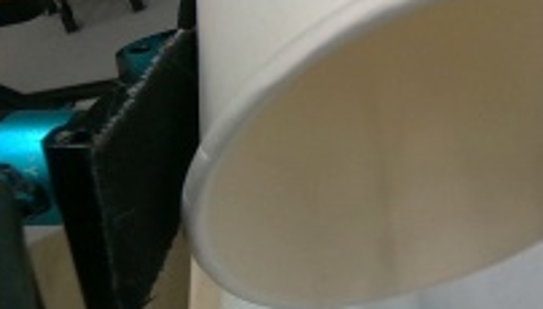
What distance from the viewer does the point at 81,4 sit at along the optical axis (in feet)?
6.609

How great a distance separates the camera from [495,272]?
8.48 inches

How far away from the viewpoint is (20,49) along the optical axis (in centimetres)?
183.9

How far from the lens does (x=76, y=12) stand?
77.53 inches

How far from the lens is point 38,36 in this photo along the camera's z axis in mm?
1889

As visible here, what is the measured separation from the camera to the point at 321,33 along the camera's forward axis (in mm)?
70

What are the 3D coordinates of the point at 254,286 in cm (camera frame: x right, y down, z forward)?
(-0.3, 2.3, 10.6)

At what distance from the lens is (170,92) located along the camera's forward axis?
0.304 ft

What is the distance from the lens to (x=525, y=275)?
0.693 feet

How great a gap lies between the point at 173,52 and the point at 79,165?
1.13 inches

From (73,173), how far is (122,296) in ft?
0.062

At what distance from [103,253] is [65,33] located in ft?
6.288

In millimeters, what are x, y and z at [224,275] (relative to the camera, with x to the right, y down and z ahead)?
(-7, 19, 95)

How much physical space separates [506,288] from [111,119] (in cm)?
17.6

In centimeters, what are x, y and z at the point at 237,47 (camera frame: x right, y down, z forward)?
(-0.4, -1.5, 8.3)

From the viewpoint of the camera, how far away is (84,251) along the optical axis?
0.264 ft
